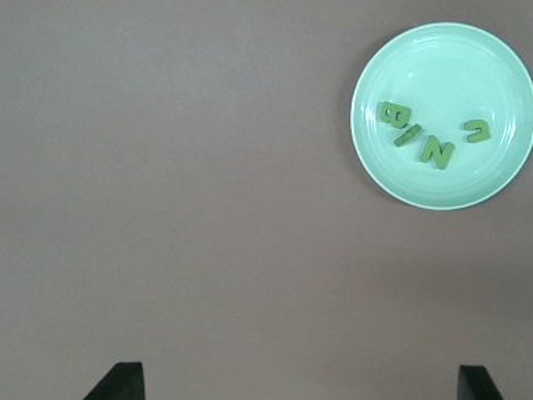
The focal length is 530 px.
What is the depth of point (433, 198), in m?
0.592
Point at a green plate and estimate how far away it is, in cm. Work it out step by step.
Location: (449, 79)
Endpoints: (443, 24), (443, 209)
Size in pixels = 209 - 24 = 185 px
Real size ~ 19.9 cm
Depth = focal length * real size / size in pixels = 530 * 19.9 / 185 = 57.0 cm
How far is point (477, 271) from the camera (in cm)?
61.9
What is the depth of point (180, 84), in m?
0.607
